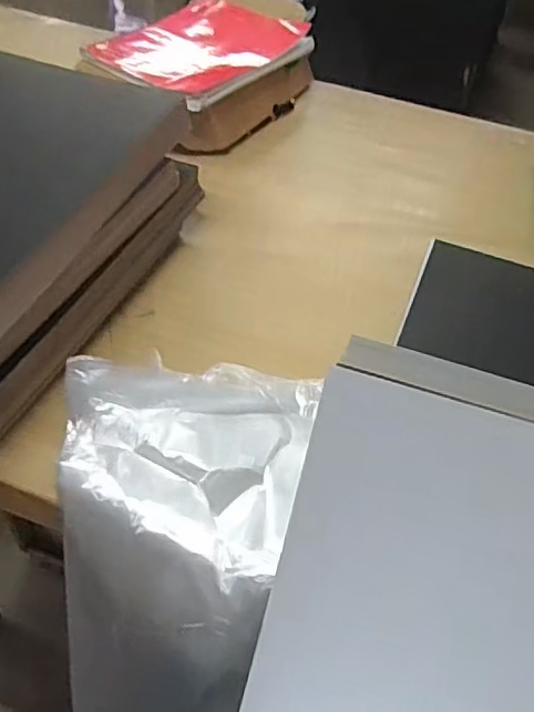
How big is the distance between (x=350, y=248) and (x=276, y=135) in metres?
0.288

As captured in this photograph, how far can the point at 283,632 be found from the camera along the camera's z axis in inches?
17.64

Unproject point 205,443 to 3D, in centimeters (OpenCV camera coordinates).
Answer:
(-5.1, 7.2, 52.5)

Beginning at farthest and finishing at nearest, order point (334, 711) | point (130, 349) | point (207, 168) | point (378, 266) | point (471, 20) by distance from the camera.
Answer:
1. point (471, 20)
2. point (207, 168)
3. point (378, 266)
4. point (130, 349)
5. point (334, 711)

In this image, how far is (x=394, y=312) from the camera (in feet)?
2.234

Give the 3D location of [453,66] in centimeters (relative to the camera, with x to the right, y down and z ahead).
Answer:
(74.0, -114.7, 248.5)

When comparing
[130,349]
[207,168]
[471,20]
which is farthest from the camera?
[471,20]

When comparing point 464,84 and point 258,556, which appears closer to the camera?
point 258,556

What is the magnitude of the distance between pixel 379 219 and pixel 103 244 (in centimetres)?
38.2

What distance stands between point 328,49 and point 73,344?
93.61 inches

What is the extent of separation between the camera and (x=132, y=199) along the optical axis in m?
0.632

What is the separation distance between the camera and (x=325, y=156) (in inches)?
36.35

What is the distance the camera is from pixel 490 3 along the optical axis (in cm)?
233.6

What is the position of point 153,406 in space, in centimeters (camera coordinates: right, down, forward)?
(-9.3, 4.2, 52.0)

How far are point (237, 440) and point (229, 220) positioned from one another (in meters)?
0.366

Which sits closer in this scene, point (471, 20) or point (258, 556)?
point (258, 556)

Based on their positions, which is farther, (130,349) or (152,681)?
(130,349)

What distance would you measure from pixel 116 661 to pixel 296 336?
342 millimetres

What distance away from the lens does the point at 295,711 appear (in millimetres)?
475

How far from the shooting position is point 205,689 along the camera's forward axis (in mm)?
496

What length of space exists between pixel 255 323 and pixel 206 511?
239mm

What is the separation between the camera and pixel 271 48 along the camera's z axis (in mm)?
1001

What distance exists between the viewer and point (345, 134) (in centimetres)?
96.9
